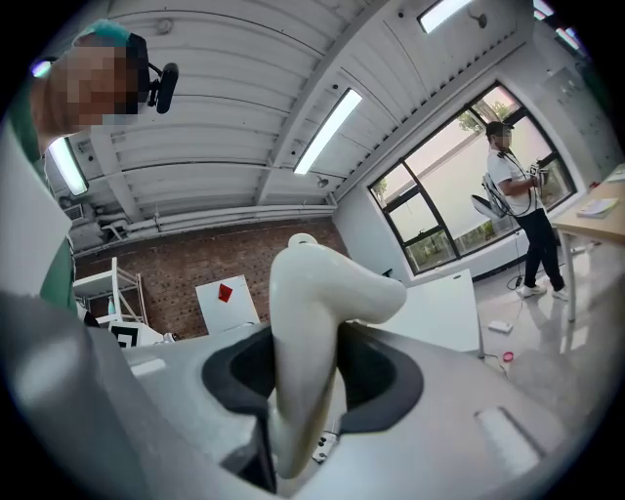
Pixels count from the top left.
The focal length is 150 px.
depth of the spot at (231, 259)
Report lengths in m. 2.15 m
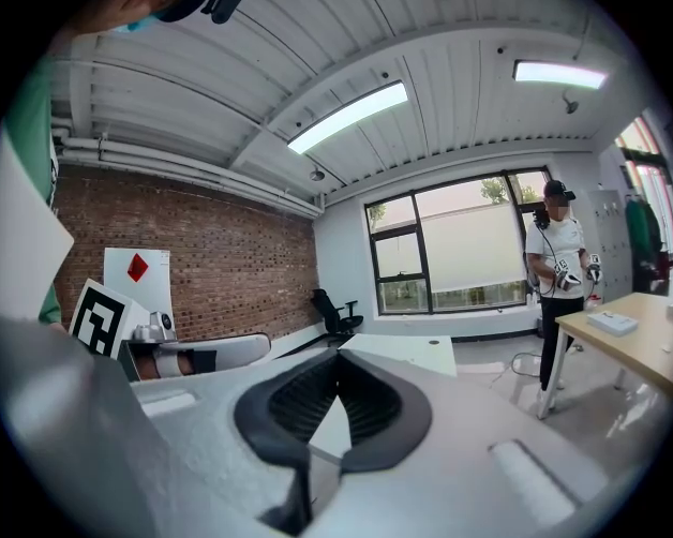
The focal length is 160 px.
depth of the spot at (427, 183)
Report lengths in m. 2.42 m
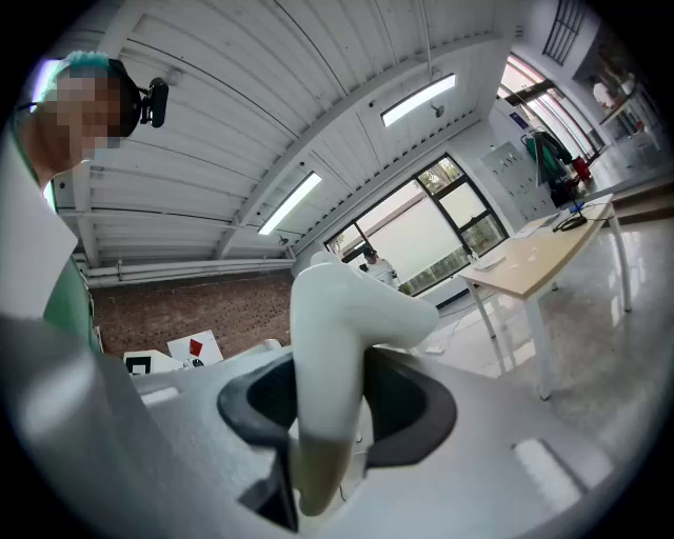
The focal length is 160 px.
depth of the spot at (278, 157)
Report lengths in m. 1.64 m
